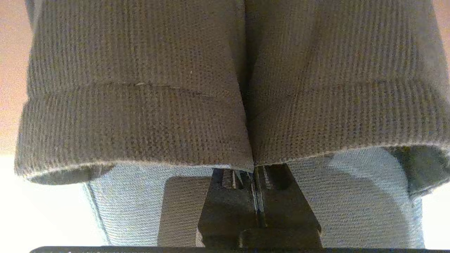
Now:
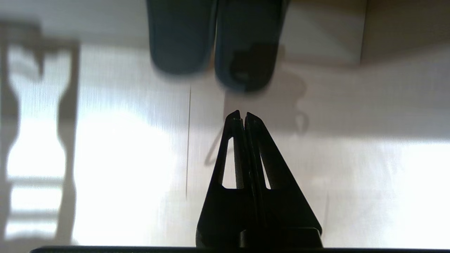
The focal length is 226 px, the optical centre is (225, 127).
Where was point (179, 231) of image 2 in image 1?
out of view
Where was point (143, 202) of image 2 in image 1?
out of view
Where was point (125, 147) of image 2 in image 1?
out of view
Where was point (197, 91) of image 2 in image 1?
out of view
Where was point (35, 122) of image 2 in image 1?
out of view
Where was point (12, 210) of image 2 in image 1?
out of view
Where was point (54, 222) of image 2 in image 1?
out of view
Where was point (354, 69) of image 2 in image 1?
out of view
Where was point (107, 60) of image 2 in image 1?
out of view
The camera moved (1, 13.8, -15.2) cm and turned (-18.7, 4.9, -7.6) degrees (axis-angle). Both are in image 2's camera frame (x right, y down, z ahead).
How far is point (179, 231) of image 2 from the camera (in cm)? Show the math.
Same point in image 1: out of view, so can't triangulate
Depth by eye ≈ 41.2 cm
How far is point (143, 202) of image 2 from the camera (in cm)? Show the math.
Same point in image 1: out of view, so can't triangulate
Depth by eye ≈ 39.6 cm
